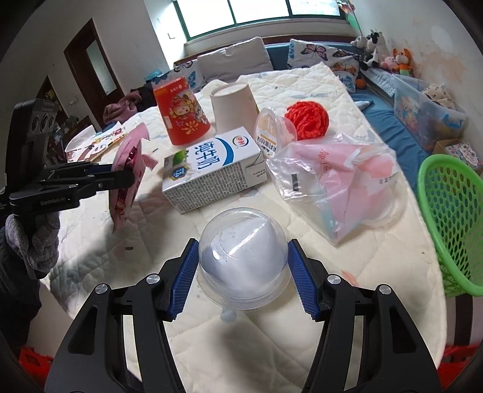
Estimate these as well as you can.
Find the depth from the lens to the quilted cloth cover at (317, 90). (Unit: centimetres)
34.7

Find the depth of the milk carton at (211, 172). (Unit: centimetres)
17.3

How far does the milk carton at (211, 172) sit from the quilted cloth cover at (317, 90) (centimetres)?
33.7

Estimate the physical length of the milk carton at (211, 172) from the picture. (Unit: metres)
0.104

